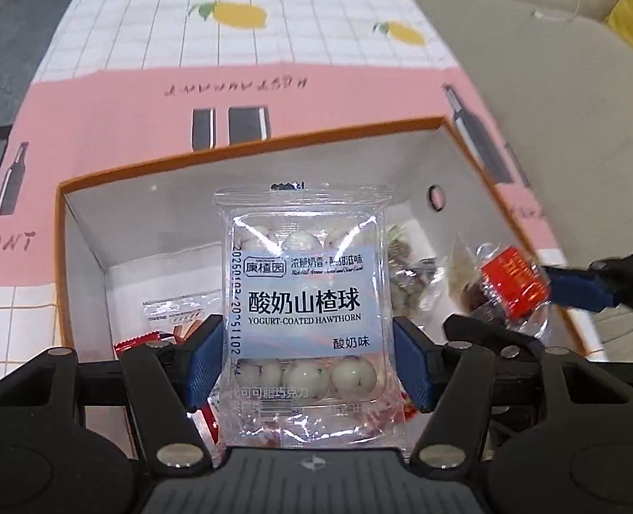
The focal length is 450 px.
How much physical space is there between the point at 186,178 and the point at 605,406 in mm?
279

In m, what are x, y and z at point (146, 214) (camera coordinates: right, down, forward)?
(-0.124, -0.029, 0.309)

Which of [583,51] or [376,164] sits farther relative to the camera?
[583,51]

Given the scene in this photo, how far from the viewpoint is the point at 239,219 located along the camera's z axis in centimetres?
15.4

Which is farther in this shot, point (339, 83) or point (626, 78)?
point (626, 78)

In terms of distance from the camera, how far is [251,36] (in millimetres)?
543

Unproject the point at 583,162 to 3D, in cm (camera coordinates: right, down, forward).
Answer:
(35.6, -11.9, 50.9)

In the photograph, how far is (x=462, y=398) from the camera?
79 millimetres

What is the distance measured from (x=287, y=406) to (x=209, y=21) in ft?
1.911

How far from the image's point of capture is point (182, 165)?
0.918 feet

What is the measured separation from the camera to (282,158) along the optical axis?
30.8 cm

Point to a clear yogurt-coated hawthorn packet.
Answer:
[305,293]

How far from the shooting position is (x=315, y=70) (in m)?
0.518

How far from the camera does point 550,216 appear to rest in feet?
1.510

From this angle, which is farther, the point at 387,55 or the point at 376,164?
the point at 387,55

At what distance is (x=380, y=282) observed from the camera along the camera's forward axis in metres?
0.148

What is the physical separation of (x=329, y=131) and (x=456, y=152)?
0.335ft

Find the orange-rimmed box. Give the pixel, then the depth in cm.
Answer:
[84,251], 29.5 cm

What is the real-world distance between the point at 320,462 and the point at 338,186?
311 mm
